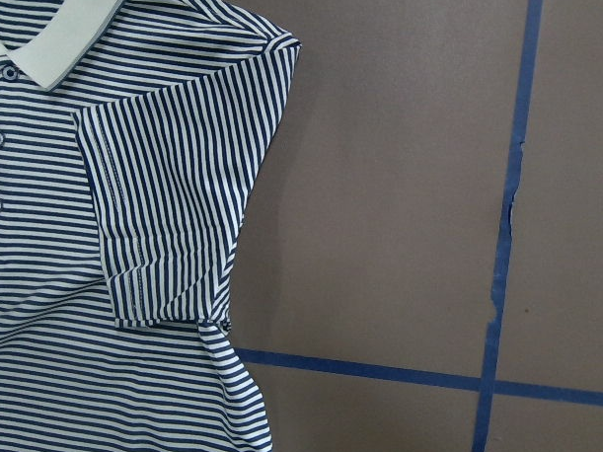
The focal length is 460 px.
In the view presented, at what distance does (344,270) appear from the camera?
13.06 inches

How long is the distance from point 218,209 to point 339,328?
0.398ft

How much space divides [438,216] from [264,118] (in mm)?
142

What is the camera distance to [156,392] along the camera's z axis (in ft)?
1.08

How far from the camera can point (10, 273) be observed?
33.5cm

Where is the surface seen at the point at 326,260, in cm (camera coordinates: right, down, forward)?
(1.8, 2.5, 33.3)

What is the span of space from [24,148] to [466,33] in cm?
33.4

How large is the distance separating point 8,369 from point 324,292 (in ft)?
0.78

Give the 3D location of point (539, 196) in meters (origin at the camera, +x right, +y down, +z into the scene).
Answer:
(0.170, -0.021, 0.325)

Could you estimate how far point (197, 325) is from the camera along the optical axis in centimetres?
31.3

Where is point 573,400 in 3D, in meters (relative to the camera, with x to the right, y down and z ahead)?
(0.194, 0.124, 0.323)

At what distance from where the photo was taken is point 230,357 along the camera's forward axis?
31.5cm

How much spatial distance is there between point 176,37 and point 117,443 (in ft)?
0.98

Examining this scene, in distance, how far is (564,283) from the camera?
32.4 centimetres

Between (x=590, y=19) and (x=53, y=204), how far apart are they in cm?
41.1

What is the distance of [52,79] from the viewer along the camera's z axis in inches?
13.09

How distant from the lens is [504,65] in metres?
0.33

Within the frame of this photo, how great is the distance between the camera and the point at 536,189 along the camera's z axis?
325 millimetres
